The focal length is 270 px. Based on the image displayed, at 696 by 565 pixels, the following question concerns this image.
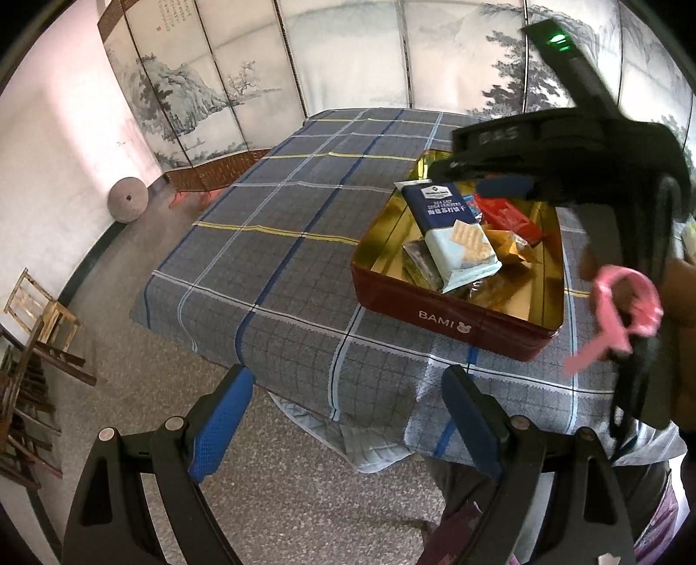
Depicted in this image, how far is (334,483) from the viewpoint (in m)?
0.65

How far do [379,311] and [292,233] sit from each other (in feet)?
0.53

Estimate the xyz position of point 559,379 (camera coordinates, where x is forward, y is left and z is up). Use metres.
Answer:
(0.167, -0.181, -0.072)

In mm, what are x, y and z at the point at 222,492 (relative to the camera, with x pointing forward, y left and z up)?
(641, 417, -661)

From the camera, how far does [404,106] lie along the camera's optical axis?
96.4cm

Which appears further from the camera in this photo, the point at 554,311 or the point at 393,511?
the point at 393,511

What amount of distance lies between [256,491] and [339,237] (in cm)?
81.7

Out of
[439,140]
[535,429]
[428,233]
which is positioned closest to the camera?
[535,429]

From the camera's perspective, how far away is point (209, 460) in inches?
2.58

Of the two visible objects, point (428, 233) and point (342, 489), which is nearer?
point (428, 233)

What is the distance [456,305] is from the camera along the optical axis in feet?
0.58

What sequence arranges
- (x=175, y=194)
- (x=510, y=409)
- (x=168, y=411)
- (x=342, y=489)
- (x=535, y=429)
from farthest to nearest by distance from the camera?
(x=175, y=194), (x=168, y=411), (x=342, y=489), (x=510, y=409), (x=535, y=429)

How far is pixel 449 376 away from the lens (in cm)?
10.3

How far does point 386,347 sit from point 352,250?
0.390ft

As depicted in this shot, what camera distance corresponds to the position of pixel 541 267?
23.6 cm

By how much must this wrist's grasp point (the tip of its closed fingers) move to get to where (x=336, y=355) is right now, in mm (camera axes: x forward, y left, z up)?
(88, 9, -15)

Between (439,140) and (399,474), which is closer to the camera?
(439,140)

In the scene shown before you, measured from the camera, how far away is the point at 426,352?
0.21 meters

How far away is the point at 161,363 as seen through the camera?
97.2 centimetres

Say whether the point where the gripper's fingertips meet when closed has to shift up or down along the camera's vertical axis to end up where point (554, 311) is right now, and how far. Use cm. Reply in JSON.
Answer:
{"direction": "up", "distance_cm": 2.1}

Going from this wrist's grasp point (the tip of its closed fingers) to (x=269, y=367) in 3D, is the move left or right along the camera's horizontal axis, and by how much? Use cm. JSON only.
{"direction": "left", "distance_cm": 7.1}

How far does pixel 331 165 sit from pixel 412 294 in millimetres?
328

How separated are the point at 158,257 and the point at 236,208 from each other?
160.4 centimetres

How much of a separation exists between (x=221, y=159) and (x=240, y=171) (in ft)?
0.55

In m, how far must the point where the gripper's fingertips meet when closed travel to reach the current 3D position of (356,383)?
0.08

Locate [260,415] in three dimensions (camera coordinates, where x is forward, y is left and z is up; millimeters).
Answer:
(807, 292, -406)

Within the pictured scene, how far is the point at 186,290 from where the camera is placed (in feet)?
0.97
